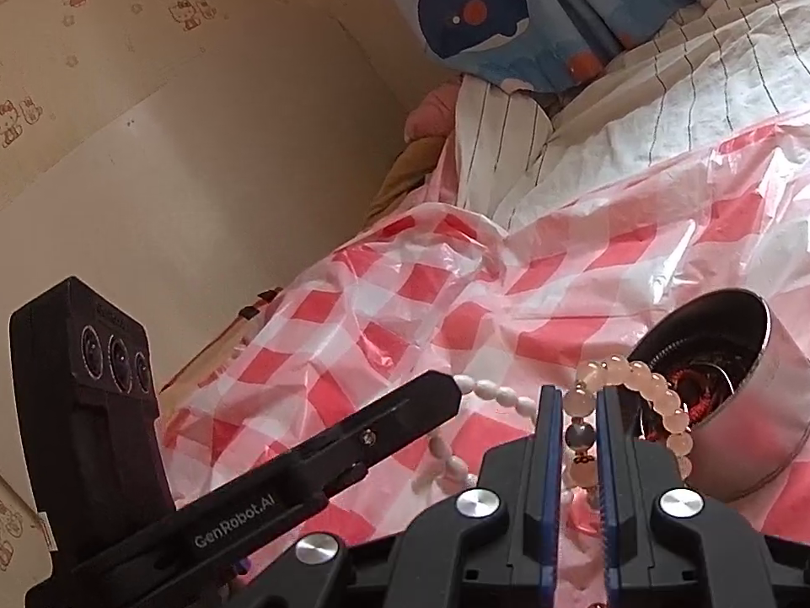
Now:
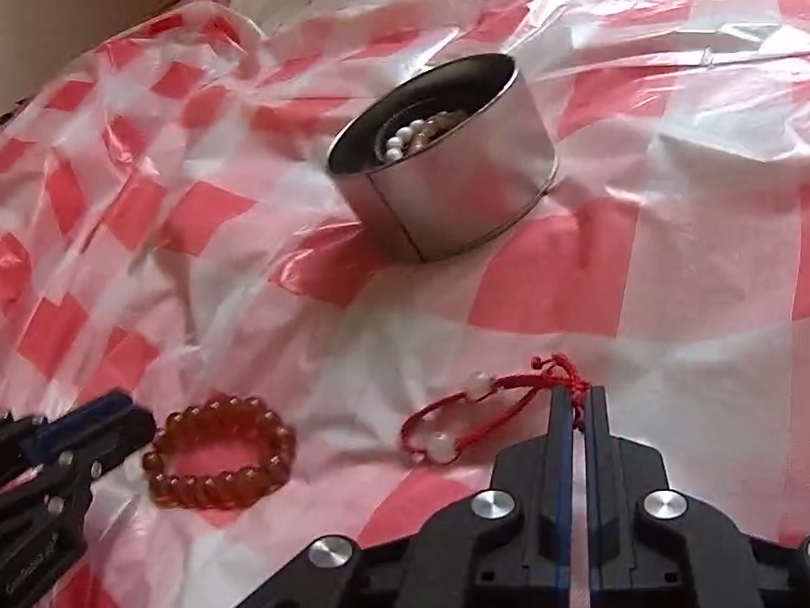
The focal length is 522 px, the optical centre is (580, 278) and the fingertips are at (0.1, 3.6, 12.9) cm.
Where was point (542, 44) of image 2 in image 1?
[784, 245]
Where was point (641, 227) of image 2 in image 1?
out of view
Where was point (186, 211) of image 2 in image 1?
[467, 444]
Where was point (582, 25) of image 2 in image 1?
out of view
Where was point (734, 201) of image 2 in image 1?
out of view
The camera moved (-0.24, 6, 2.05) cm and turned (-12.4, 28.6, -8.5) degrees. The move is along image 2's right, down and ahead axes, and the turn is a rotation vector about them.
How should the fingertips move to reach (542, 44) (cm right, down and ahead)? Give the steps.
In image 1: (784, 245)
Lens distortion: too large to triangulate
Depth by eye: about 30.0 cm
Right of the camera: about -2.3 cm
Down from the camera: about -14.5 cm
From the fingertips = (right, down, depth) - fingertips = (-2.3, -14.5, 30.0) - (0.1, 3.6, 12.9) = (-2.4, -18.1, 17.1) cm
Would the fingertips close on that exact spot? no
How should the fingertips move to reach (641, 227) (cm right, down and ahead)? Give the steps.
In image 1: out of view, so can't triangulate
Depth by eye: about 18.1 cm
Right of the camera = (x - centre x) * depth / focal length = (641 - 580) * 18.1 / 522 = 2.1 cm
Down from the camera = (y - centre y) * depth / focal length = (227 - 278) * 18.1 / 522 = -1.8 cm
From the fingertips = (right, down, depth) - fingertips = (2.1, -1.8, 18.1) - (0.1, 3.6, 12.9) = (2.0, -5.4, 5.2) cm
Would the fingertips close on that exact spot? no
